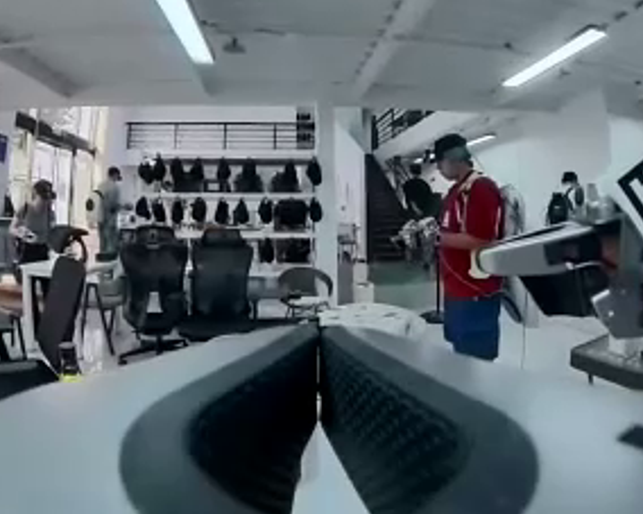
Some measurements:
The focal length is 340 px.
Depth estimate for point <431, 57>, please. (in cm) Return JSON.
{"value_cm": 319.0}
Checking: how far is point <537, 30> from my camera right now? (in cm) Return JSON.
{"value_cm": 246.6}
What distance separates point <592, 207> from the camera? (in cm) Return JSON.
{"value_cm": 25.8}
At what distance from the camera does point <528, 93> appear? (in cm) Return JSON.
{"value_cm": 410.4}
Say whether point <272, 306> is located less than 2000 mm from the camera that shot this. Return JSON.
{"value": false}
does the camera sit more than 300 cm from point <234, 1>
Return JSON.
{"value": false}
